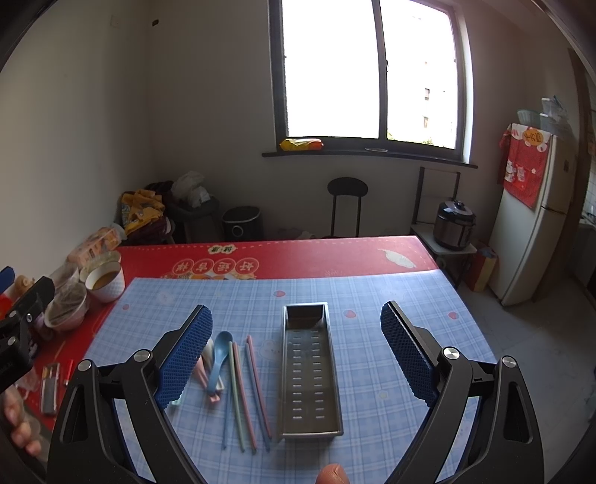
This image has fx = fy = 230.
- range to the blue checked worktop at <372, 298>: 53.2cm
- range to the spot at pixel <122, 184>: 98.7cm
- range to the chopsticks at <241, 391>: 33.6cm
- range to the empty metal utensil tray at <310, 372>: 37.7cm
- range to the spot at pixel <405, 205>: 144.5cm
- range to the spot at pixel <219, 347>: 41.3cm
